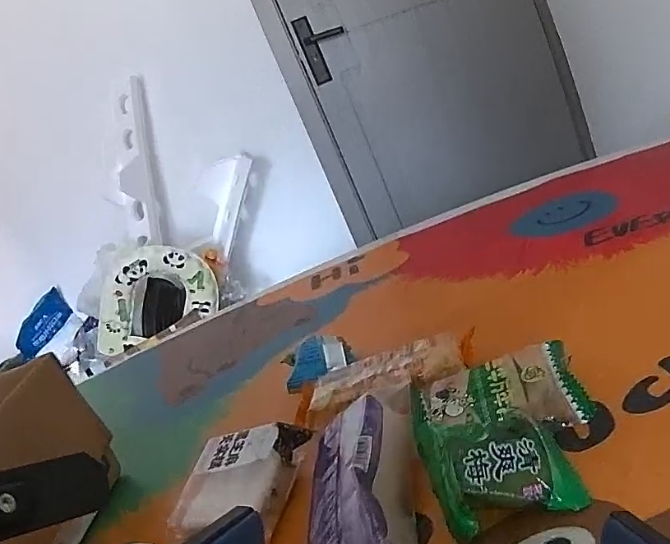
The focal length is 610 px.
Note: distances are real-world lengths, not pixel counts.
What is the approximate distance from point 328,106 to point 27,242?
3.872 ft

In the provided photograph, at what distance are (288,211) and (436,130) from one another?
554 mm

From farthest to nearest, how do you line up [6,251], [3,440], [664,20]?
[6,251], [664,20], [3,440]

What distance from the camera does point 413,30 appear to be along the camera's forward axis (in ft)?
6.163

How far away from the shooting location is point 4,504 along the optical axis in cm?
14.3

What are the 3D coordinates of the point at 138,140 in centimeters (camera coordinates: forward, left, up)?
(189.7, 63.8, 43.4)

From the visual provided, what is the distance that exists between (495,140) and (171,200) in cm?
109.5

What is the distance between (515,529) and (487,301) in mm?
212

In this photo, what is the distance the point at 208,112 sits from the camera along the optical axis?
6.403ft

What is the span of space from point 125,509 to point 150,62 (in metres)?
1.819

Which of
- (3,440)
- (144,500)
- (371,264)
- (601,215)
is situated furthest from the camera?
(371,264)

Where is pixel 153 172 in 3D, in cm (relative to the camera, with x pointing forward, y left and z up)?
(199.0, 61.0, 34.1)

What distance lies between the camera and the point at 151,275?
177.7 centimetres

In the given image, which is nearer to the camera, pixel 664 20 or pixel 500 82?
pixel 664 20

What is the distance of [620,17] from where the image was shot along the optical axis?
4.438 ft

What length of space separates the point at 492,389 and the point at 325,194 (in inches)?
70.89

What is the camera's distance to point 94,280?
71.43 inches

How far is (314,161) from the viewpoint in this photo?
2.007m

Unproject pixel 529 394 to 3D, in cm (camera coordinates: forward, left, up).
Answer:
(25.5, -8.4, -5.2)

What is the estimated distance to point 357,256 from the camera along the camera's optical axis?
0.621 m

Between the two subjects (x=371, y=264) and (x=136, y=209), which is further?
(x=136, y=209)

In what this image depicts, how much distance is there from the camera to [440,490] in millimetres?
221

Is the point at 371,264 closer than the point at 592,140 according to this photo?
Yes
